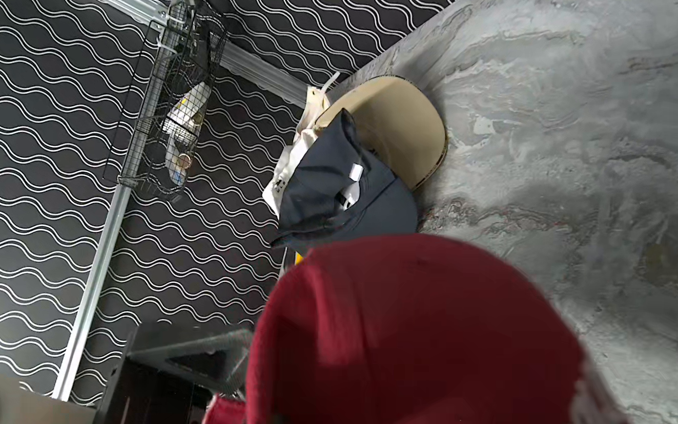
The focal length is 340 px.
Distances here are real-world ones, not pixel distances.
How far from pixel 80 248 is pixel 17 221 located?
0.12 meters

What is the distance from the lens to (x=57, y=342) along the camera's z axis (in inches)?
22.78

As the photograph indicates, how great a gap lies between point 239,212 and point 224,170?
10.2cm

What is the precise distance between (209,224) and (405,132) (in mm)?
490

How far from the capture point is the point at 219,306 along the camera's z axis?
0.78m

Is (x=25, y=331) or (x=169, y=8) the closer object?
(x=25, y=331)

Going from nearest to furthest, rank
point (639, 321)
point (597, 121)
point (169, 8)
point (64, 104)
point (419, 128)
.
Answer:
point (639, 321), point (597, 121), point (419, 128), point (64, 104), point (169, 8)

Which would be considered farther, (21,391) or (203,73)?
(203,73)

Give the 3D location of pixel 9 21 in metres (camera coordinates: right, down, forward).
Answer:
(-0.649, -0.356, 0.584)

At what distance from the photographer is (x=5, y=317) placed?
0.53m

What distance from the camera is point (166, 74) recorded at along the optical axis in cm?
73.9

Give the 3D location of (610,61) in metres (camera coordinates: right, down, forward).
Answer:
(0.240, -0.126, 0.385)

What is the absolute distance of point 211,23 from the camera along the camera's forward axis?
735 mm

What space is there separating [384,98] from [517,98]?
0.17 m

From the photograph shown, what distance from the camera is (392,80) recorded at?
0.53 metres

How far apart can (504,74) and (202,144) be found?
609 millimetres

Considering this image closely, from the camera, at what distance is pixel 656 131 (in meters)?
0.34

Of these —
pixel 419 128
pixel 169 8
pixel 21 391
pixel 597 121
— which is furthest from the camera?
pixel 169 8

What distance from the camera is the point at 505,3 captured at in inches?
20.34

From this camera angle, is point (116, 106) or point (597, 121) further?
point (116, 106)

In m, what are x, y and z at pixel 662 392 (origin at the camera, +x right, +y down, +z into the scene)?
(0.214, 0.117, 0.278)

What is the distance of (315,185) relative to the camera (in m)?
0.55

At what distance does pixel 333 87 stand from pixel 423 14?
0.930ft
